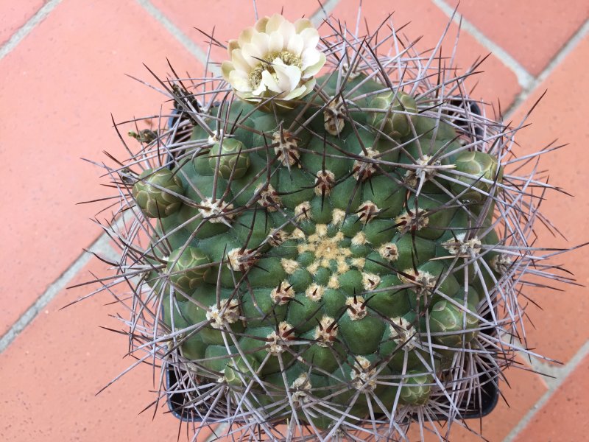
width of the black plastic pot at column 469, row 414 in millimeters? Number only.
=> 146
How far should the jaws open to grab the white woolly areole at column 363, row 375 in millimeters? Number only.
=> 9
I need the width of the white cactus flower at column 274, row 60. Use millimeters. Number only.
=> 35
Find the true width of the green cactus body at column 320, row 255. Use millimeters. Number only.
=> 123
